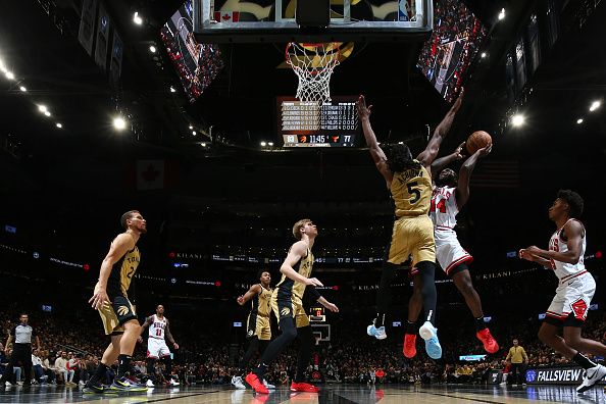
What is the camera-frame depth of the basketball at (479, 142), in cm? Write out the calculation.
Edge pixels: (465, 147), (491, 136)
True span across the view ≈ 28.3 cm
Span in pixels = √((491 − 465)² + (147 − 136)²) = 28 px
Focal length ≈ 610 px
Depth = focal length × true span / span in pixels = 610 × 28.3 / 28 = 616.5 cm
